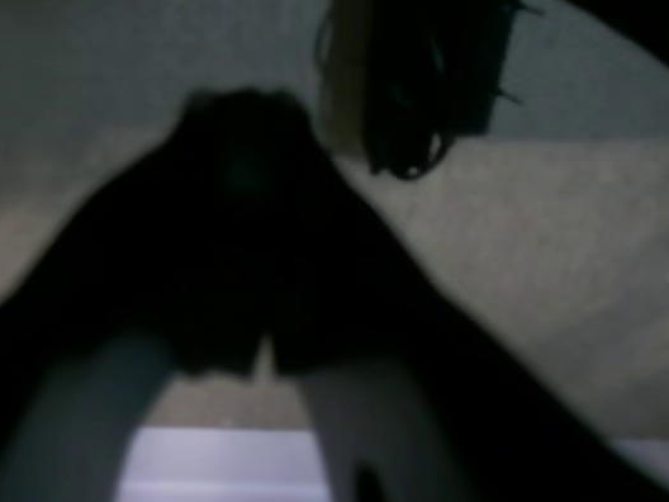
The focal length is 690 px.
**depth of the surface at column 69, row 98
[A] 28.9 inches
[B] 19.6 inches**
[A]

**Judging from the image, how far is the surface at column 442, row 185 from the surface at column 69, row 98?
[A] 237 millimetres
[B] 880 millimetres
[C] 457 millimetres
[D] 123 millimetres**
[C]

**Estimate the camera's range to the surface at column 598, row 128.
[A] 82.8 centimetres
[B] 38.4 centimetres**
[A]

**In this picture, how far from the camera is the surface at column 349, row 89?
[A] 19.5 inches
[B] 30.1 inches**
[B]

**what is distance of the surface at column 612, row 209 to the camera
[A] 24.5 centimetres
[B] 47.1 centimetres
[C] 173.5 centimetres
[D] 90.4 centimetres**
[D]

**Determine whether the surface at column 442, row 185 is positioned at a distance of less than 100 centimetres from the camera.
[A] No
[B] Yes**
[B]

